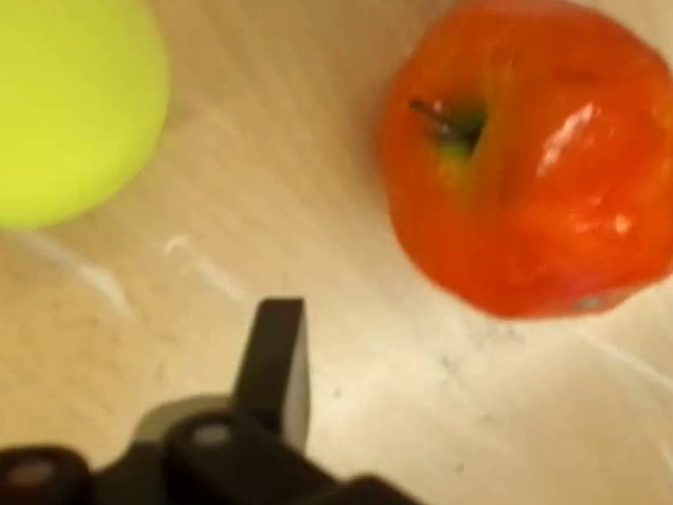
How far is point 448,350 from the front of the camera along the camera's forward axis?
0.299 meters

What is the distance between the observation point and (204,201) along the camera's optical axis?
267mm

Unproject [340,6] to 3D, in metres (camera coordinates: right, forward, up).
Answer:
(0.002, 0.262, 0.067)

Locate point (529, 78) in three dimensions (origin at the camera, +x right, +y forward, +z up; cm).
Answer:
(4.7, 22.6, 4.2)

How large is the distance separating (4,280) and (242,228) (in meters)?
0.064

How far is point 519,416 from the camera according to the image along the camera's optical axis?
0.313 m

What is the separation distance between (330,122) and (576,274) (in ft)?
0.277

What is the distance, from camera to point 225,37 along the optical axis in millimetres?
257

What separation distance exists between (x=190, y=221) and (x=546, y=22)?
0.363 ft

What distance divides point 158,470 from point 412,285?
0.182 meters

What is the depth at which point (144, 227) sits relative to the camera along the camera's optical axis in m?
0.265

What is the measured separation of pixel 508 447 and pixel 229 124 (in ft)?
0.475

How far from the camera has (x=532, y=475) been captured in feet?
1.052

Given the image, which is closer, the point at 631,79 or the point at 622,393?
the point at 631,79

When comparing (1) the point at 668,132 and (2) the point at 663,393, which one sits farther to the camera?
(2) the point at 663,393

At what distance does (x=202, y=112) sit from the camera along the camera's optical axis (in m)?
0.261

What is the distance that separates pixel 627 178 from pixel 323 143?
0.295 ft

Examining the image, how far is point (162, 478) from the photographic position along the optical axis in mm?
111

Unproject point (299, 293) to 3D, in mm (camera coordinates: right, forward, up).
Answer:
(-11, 280, -12)

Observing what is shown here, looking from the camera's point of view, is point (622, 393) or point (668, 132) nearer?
point (668, 132)

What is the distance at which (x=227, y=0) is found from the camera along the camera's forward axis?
255mm
